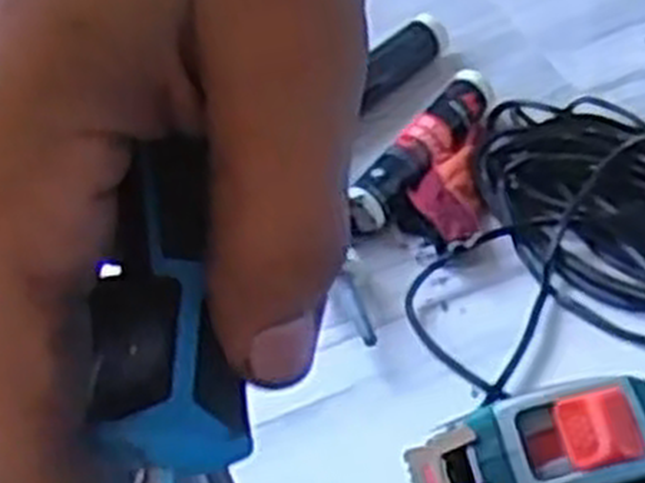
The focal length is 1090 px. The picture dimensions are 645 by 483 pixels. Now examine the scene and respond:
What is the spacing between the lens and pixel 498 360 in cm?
88.8

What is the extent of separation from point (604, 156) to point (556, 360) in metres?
0.23

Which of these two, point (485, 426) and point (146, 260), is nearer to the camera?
point (146, 260)

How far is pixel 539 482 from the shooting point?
33.6 centimetres

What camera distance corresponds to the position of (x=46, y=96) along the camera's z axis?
0.492ft

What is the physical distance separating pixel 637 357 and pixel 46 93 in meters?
0.78

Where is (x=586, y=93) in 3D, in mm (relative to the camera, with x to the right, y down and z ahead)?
(272, -152, 1101)

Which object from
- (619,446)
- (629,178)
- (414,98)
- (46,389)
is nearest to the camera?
(46,389)

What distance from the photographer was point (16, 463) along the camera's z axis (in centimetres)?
16.2

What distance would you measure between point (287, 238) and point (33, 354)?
1.55 inches

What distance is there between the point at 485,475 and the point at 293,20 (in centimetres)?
21.4

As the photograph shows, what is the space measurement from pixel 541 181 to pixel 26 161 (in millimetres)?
862

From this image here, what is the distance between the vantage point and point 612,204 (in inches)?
37.43

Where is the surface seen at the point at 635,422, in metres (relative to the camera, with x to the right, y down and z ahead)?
(0.100, 0.058, 0.346)

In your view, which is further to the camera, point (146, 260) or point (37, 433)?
point (146, 260)

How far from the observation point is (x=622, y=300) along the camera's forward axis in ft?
2.95

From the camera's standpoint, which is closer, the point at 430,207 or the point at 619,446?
the point at 619,446

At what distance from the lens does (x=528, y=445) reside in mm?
345

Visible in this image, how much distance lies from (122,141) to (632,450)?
0.23m

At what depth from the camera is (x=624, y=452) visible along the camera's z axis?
0.34m

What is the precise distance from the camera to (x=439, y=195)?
0.98 metres

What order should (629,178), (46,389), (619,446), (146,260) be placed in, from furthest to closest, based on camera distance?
(629,178), (619,446), (146,260), (46,389)

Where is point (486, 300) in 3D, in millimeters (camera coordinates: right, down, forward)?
(139, 50, 923)
